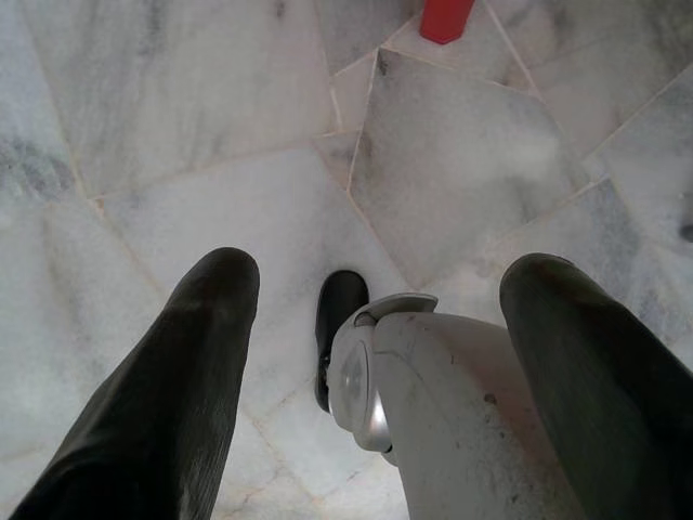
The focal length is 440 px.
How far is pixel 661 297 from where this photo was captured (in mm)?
661

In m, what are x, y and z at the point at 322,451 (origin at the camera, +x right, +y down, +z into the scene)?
(-0.041, 0.272, 0.628)

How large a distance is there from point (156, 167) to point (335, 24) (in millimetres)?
319

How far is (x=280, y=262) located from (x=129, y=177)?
0.24 metres

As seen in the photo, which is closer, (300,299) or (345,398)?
(345,398)

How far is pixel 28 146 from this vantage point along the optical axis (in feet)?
1.95

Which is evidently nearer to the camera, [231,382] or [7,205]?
[231,382]

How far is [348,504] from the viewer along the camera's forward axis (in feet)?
2.08

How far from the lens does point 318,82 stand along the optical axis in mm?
615

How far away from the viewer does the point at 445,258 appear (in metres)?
0.64

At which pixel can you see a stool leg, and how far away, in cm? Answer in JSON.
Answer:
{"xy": [446, 16], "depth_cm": 56.3}

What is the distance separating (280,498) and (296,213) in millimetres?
406

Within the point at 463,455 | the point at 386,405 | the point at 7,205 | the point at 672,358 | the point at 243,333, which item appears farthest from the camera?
the point at 7,205

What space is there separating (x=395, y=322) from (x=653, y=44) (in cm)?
70.2

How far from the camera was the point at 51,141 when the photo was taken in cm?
59.5

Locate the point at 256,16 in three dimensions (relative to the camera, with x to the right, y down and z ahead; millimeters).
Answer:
(-131, -339, 607)

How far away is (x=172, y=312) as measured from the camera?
0.07 m

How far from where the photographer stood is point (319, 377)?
0.62 metres
